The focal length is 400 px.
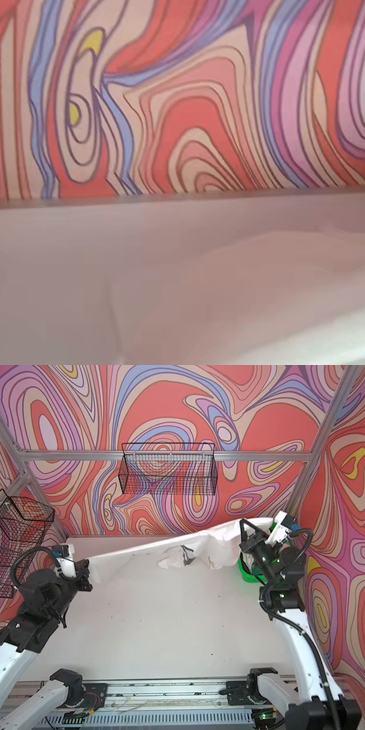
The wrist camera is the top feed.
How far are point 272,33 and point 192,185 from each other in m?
0.262

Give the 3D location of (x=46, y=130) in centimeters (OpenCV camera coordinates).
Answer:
(-20.2, -7.3, 59.9)

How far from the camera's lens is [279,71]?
0.592 metres

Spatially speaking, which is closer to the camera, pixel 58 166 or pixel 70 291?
pixel 70 291

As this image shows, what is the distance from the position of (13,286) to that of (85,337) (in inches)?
4.87

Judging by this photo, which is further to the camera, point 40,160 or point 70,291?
point 40,160

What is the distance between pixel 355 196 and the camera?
2.236ft

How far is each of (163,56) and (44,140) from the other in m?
0.215

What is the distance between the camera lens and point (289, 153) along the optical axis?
678 millimetres

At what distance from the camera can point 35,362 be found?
44.9cm

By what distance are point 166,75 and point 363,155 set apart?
0.373 metres

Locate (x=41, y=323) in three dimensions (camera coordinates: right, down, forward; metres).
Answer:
(-0.169, 0.158, 0.483)

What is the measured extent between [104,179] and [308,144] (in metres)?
0.342

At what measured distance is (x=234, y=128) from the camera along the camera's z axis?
63.7 centimetres

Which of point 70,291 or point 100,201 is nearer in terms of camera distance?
point 70,291

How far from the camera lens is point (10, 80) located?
0.550 metres

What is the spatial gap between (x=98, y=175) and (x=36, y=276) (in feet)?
0.608

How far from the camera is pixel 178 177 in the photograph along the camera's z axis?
0.677 m

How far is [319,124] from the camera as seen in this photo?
2.139 feet

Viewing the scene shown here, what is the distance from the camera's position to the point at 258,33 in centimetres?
55.5

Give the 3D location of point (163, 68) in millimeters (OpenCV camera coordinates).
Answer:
(-26, -151, 567)
